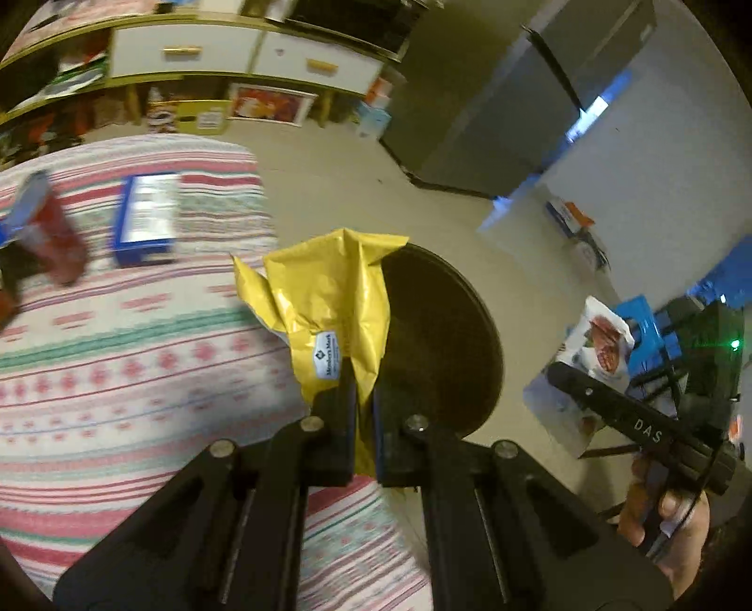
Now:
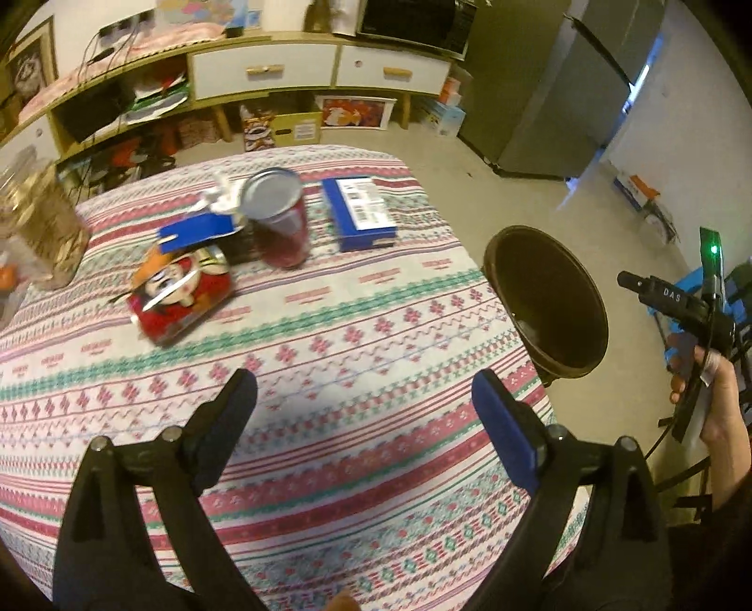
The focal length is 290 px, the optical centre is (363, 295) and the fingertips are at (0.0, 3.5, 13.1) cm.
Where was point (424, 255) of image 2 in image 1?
[213, 277]
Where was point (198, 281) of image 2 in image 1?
out of view
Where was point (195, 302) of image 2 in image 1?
out of view
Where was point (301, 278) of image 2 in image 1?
[71, 297]
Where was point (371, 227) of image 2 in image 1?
[141, 239]
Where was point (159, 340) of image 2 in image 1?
out of view
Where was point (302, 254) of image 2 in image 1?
[68, 271]
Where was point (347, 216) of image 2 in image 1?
[122, 224]
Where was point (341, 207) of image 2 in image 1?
[125, 211]
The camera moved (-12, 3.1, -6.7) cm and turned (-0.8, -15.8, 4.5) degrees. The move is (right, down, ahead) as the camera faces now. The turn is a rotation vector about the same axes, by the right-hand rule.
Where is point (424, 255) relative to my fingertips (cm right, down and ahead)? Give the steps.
Match in image 1: (213, 277)
Lens distortion: too large to triangulate
Estimated depth ≈ 29.7 cm
Right of the camera ≈ 6.4 cm
Down from the camera ≈ -4.1 cm
Offset = (right, down, depth) - fingertips = (6.4, -4.1, 29.7) - (0.0, 3.5, 13.1) = (6.4, -7.6, 16.6) cm
Between the fingers? no
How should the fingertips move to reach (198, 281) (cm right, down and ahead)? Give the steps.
Match in image 1: out of view, so can't triangulate
Estimated depth ≈ 18.7 cm
Right of the camera ≈ -12.1 cm
Down from the camera ≈ -1.0 cm
Offset = (right, down, depth) - fingertips = (-12.1, -1.0, 18.7) - (0.0, 3.5, 13.1) = (-12.1, -4.5, 5.6) cm
Between the fingers? no
